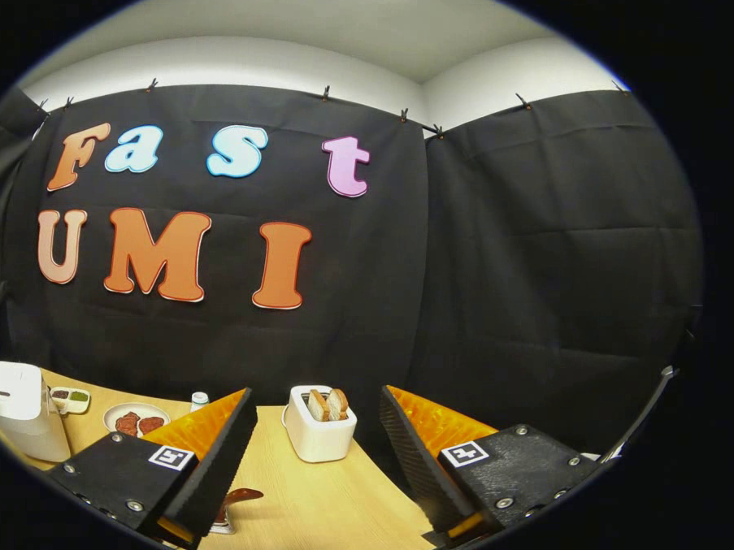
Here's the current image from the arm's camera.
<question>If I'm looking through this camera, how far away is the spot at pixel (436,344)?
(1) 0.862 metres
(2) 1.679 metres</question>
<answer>1</answer>
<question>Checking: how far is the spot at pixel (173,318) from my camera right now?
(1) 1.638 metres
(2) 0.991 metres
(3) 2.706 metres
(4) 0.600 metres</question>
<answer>4</answer>
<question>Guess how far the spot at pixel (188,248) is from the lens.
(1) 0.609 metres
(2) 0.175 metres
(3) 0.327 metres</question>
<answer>1</answer>
